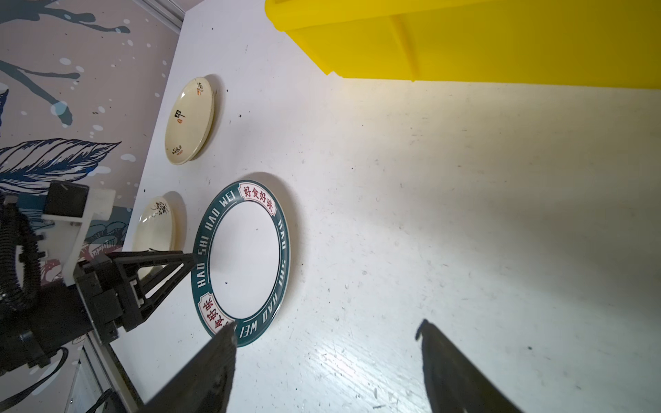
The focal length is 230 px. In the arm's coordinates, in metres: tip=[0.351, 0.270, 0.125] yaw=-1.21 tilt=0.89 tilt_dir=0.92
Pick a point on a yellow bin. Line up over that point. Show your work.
Yellow bin: pixel (556, 42)
Going straight down, the gripper lands at: (406, 304)
Offset right in the image ~ 0.104 m
Offset up in the image ~ 0.136 m
Image right, in the arm's axes = (cos(yaw), sin(yaw)) = (cos(-1.21), sin(-1.21)) = (0.353, -0.936)
Image up, in the arm's axes = (-sin(yaw), cos(yaw)) = (0.936, 0.353)
Move = offset right * image right + offset up * image up = 0.104 * (0.353, -0.936) + 0.136 * (0.936, 0.353) = (0.164, -0.049) m
Goal = tip + move = (0.351, 0.270) + (0.164, -0.049) = (0.515, 0.221) m
Length of the move = sqrt(0.164**2 + (-0.049)**2) = 0.171 m
Lined up to begin with (within 0.02 m)? 0.171 >= 0.02, so no
